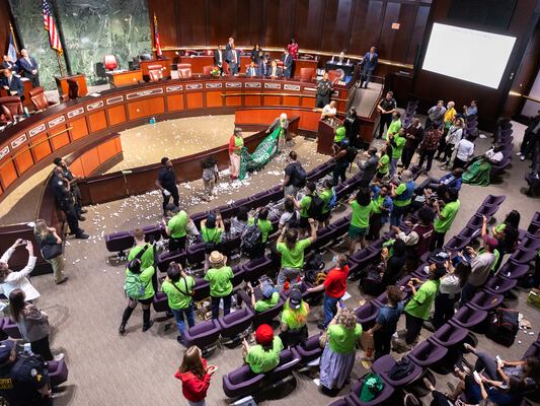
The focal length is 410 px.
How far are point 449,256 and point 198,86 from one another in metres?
10.8

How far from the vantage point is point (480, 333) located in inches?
264

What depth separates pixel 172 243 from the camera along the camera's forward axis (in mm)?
7414

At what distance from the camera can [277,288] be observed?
6784 millimetres

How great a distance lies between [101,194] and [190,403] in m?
6.34

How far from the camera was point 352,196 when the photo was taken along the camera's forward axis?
10292 mm

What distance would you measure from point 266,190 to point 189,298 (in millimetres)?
4910

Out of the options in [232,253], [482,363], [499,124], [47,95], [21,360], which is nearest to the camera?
[21,360]

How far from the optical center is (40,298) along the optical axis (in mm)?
7012

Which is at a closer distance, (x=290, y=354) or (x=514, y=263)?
(x=290, y=354)

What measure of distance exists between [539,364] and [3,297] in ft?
24.5

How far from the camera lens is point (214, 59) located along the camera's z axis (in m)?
17.5

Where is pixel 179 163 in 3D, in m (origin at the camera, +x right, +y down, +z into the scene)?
(-2.25, -0.97, 10.29)

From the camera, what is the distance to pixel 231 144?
1059 cm

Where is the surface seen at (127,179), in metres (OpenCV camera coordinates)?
(-3.37, -0.56, 9.71)

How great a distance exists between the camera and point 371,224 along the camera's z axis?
8.55 m

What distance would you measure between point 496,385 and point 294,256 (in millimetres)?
3046

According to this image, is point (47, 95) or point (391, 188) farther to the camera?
point (47, 95)

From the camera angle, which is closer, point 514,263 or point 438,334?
point 438,334

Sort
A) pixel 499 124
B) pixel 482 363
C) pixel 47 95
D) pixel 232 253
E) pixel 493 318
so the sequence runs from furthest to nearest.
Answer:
pixel 47 95 → pixel 499 124 → pixel 232 253 → pixel 493 318 → pixel 482 363

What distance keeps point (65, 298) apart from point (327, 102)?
32.9ft

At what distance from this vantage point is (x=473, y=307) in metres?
6.22

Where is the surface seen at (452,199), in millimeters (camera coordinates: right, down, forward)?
(3251, -64, 7452)
